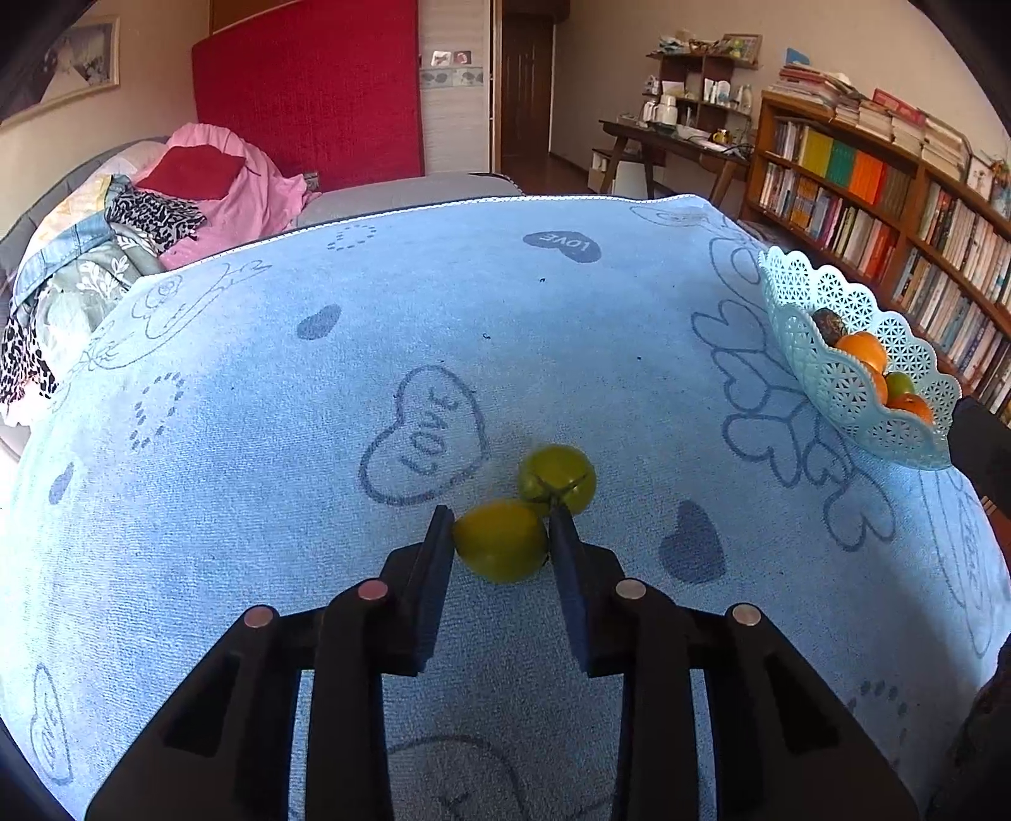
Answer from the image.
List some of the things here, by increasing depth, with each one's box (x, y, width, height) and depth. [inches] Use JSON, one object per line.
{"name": "pink blanket", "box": [160, 124, 147, 145], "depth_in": 47.0}
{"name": "wooden desk", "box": [600, 120, 149, 88], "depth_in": 47.2}

